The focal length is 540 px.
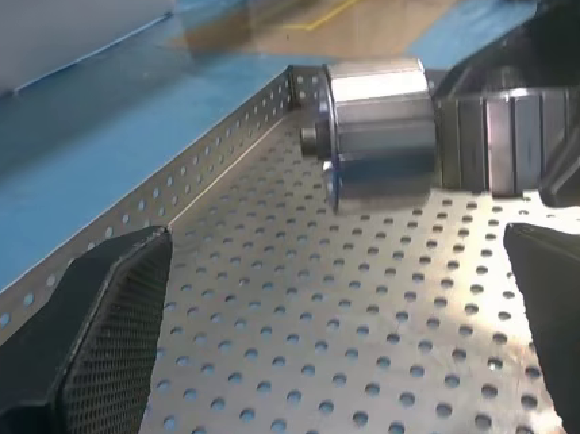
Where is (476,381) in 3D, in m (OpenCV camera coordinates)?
(0.076, 0.067, 0.218)

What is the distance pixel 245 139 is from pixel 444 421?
0.888ft

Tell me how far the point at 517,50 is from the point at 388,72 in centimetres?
5.4

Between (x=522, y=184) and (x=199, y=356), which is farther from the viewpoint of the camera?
(x=199, y=356)

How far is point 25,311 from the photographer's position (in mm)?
263

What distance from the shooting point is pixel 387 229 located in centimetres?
31.3

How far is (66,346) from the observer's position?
0.063 m

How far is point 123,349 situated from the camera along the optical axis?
0.251ft

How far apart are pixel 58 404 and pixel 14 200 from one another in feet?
1.290

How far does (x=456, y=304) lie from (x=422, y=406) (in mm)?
60

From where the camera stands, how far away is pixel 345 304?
0.881ft

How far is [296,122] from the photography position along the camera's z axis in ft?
1.492

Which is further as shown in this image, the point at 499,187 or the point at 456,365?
the point at 456,365

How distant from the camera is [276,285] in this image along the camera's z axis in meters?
0.284

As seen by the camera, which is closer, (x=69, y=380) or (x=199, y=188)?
(x=69, y=380)

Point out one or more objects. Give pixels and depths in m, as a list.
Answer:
- roller (377,130): 0.121 m

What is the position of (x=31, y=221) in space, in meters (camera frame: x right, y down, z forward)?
(-0.185, 0.003, 0.374)

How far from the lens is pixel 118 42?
76.6 cm
